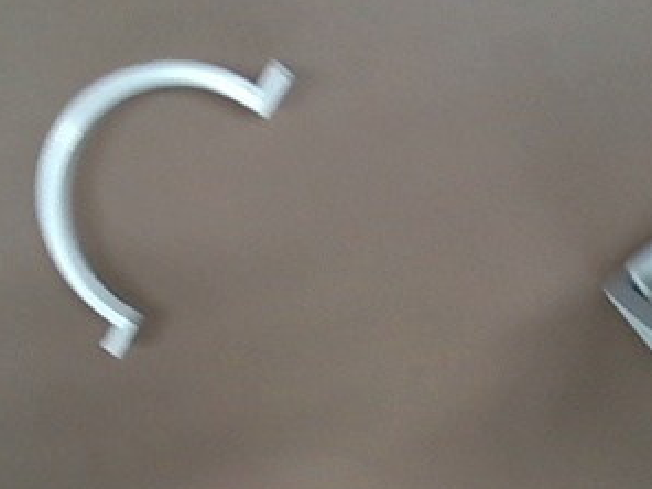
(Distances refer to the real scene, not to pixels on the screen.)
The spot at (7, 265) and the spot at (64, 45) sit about 136 millimetres from each other.
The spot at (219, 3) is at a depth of 498 millimetres.
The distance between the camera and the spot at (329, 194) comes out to 523 millimetres.
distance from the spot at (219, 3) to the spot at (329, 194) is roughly 124 millimetres
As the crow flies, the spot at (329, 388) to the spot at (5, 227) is 222 millimetres.
